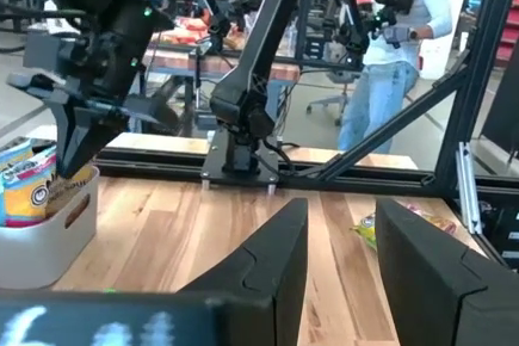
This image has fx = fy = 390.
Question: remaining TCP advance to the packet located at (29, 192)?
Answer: 0.228 metres.

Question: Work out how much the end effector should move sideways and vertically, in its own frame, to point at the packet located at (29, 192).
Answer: 0.277 metres to the left / 0.105 metres down.

